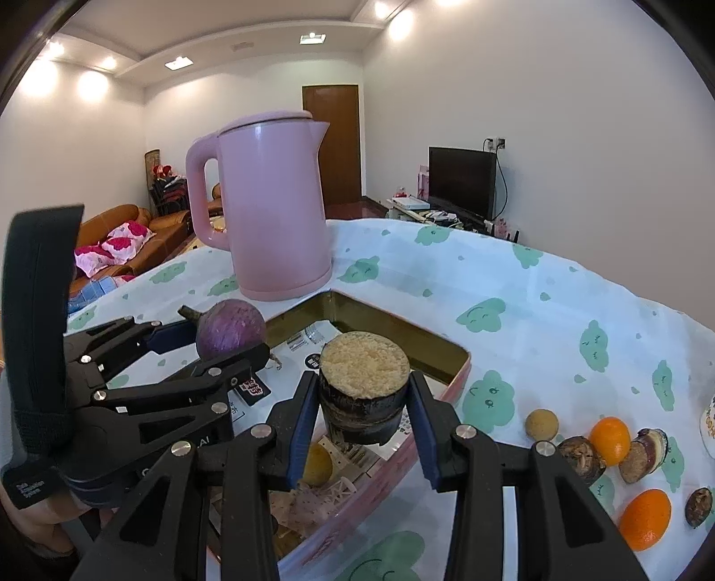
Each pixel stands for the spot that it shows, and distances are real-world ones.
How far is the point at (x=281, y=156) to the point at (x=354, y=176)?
approximately 425.5 centimeters
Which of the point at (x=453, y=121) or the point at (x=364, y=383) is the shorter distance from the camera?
the point at (x=364, y=383)
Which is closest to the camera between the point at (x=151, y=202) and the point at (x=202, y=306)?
the point at (x=202, y=306)
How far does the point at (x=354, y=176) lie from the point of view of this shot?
approximately 404.8 centimeters
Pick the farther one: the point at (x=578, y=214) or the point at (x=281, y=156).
the point at (x=578, y=214)
